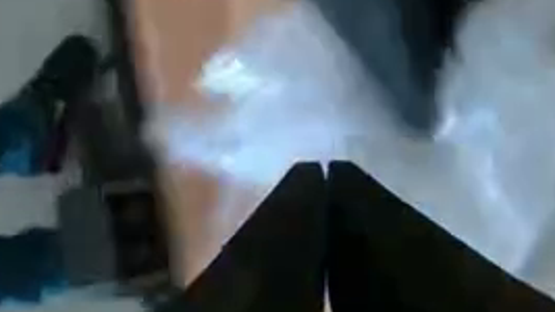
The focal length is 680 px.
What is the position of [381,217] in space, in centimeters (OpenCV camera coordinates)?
(1.3, 0.7, 8.4)

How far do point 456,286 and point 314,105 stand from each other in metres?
0.223

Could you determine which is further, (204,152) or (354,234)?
(204,152)

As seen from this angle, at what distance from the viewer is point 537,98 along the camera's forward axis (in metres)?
0.254

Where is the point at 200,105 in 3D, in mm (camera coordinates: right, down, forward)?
(-35, -24, 309)

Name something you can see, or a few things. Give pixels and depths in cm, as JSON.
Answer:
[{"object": "wrap", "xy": [250, 109], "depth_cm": 30.0}]

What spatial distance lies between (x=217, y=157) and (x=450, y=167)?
10.2 centimetres

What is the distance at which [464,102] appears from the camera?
0.867 ft

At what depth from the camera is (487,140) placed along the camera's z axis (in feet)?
0.858

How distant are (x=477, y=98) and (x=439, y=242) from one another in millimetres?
197

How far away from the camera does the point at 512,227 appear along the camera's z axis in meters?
0.259

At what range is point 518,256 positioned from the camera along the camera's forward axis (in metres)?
0.258

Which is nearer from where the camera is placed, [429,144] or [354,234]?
[354,234]

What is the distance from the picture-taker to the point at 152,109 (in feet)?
1.048

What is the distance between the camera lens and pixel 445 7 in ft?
0.498

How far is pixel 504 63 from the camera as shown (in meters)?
0.259

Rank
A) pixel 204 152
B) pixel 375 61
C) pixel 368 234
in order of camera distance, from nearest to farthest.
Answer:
pixel 368 234 → pixel 375 61 → pixel 204 152

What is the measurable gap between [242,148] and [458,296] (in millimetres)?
239
